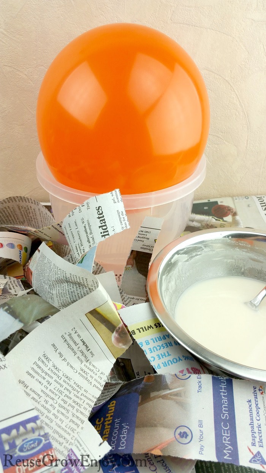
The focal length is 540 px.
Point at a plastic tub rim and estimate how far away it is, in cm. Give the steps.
Pixel: (126, 199)
Edges: (41, 186), (193, 190)
Apparent size = √((193 − 41)² + (190 − 186)²) = 152 px
Actual size ≈ 16.0 cm
Distance from the camera = focal length × actual size / apparent size = 540 × 16.0 / 152 = 56.8 cm
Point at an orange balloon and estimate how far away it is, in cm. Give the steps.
Pixel: (122, 111)
Edges: (40, 138), (204, 85)
Apparent size = √((204 − 40)² + (138 − 85)²) = 172 px
Actual size ≈ 16.8 cm
Distance from the camera = focal length × actual size / apparent size = 540 × 16.8 / 172 = 52.7 cm
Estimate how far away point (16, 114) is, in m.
0.72
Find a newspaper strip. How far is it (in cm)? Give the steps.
Pixel: (67, 365)
Edges: (56, 451), (98, 287)
Apparent size = √((98 − 56)² + (451 − 287)²) = 169 px
Actual size ≈ 13.5 cm
Distance from the camera = focal length × actual size / apparent size = 540 × 13.5 / 169 = 43.1 cm
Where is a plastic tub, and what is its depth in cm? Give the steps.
Pixel: (133, 208)
Edges: (51, 207), (189, 215)
Apparent size = √((189 − 51)² + (215 − 207)²) = 138 px
Actual size ≈ 15.1 cm
Distance from the camera = focal length × actual size / apparent size = 540 × 15.1 / 138 = 59.1 cm
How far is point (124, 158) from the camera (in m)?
0.52
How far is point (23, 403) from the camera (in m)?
0.40
